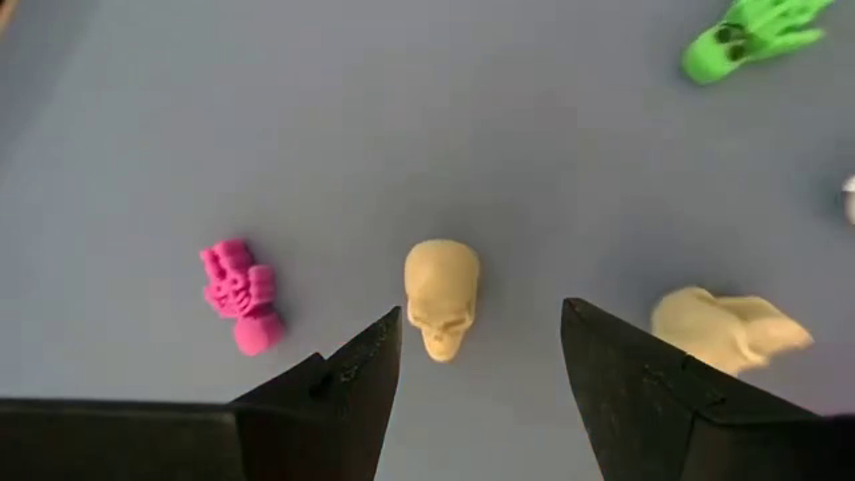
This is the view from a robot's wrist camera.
real length of the cream skull at [444, 297]? Approx. 34 mm.
Estimate the camera's range to the green trinket at [748, 38]. Approx. 95 mm.
Give me a length estimate for the pink trinket at [241, 294]. Approx. 35 mm.
